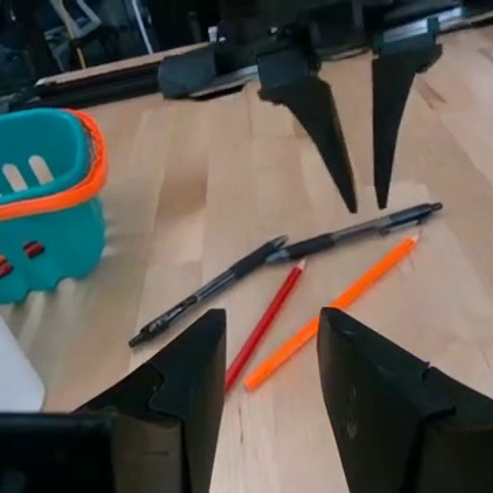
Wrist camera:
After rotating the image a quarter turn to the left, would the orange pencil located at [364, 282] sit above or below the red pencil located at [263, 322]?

above

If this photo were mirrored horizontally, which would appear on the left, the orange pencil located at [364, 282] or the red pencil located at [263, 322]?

the orange pencil

